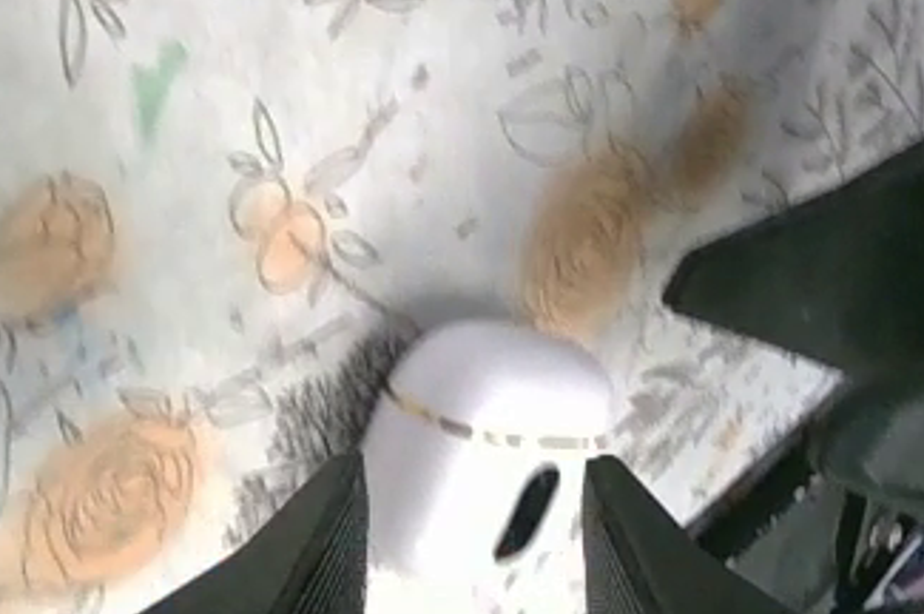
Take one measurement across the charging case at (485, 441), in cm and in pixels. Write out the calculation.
True size: about 4.4 cm
Edge pixels: (438, 584), (523, 328)
Size in the image = sqrt((523 - 438)^2 + (584 - 328)^2) = 270 px
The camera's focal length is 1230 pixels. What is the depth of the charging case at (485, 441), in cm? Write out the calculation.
Depth = focal length * true size / size in the image = 1230 * 4.4 / 270 = 20.0 cm
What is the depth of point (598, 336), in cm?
25.3
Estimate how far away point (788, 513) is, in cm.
38.5
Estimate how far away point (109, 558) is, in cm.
17.0
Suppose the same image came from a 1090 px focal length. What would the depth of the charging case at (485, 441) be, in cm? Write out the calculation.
Depth = focal length * true size / size in the image = 1090 * 4.4 / 270 = 17.8 cm
